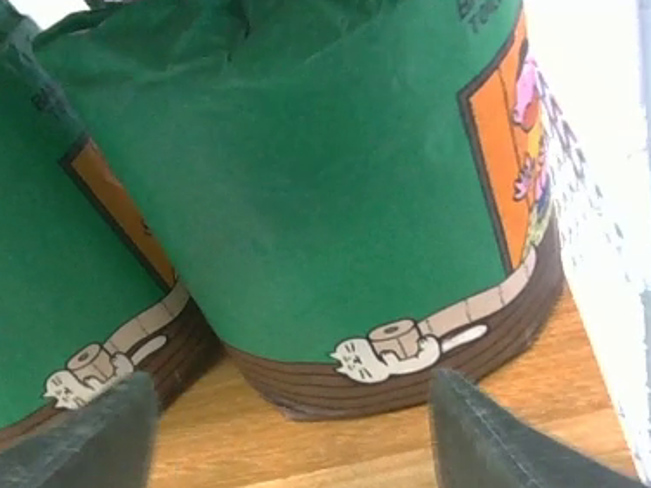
Operator: How far is point (38, 229) from point (208, 236) (centimeters)? Leave out the unit.
Robot: 6.6
Operator: how far behind point (402, 18), depth-wise, is point (440, 331) (centimeters)? Leave out the unit.
Robot: 4.2
Operator: Point (208, 236) — depth (centimeters)? Leave out the unit.
Robot: 17.0
Operator: depth of point (335, 96)
(in centimeters) Leave out the unit.
Robot: 14.2
Operator: how far point (402, 18) from point (440, 331)
(in centimeters) Leave out the unit.
Robot: 8.1
Operator: If I drew a straight line from point (335, 96) to point (331, 300), how long would it be (centimeters)? Leave out the unit.
Robot: 5.4
Operator: Could you check which is nearer to the camera, point (331, 300) or point (38, 229)?
Robot: point (331, 300)
